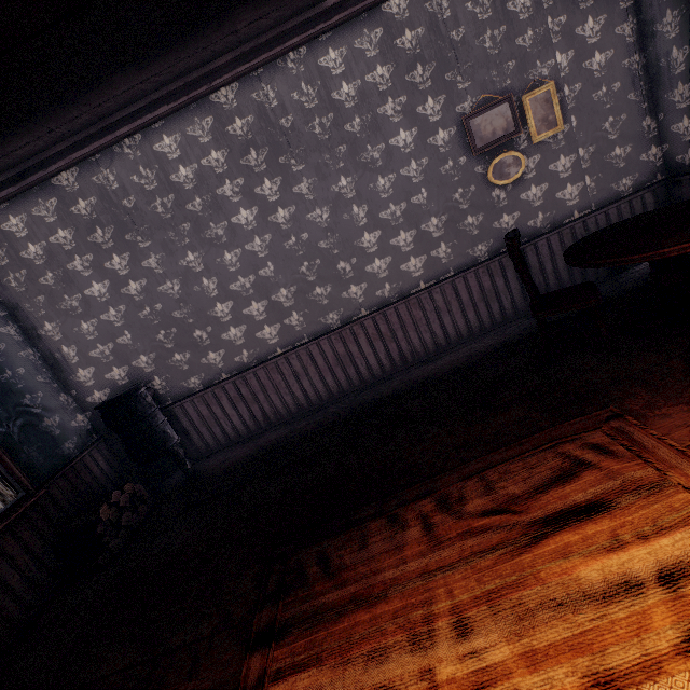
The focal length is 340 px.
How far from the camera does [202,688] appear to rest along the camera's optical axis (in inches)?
72.7

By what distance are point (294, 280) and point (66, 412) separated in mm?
3313

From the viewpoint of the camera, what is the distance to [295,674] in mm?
1666

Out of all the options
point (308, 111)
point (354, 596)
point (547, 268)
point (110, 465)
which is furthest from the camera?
point (110, 465)

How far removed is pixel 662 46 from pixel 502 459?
4.62 metres

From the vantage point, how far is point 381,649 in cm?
160

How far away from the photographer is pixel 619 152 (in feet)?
13.1

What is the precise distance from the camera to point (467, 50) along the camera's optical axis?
12.1 ft

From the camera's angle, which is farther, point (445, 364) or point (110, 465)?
point (110, 465)

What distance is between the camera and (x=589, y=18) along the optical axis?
12.0 ft

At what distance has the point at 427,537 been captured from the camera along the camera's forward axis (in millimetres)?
2037

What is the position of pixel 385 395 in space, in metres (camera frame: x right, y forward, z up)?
(0.48, 4.08, -0.59)

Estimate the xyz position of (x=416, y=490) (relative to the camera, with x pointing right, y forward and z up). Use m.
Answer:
(0.51, 2.44, -1.03)

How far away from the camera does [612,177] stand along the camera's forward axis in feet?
13.4

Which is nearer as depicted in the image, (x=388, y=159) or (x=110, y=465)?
(x=388, y=159)

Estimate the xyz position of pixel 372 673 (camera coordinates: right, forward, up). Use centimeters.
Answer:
(12, 153, -146)

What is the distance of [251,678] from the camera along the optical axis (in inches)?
68.9

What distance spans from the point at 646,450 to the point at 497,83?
3898 mm

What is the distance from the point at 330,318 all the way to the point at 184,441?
261 centimetres

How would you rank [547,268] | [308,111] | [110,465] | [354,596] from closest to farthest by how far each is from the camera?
[354,596] < [308,111] < [547,268] < [110,465]

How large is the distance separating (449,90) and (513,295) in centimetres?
245

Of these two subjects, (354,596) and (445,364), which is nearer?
(354,596)

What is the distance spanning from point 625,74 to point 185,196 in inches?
200
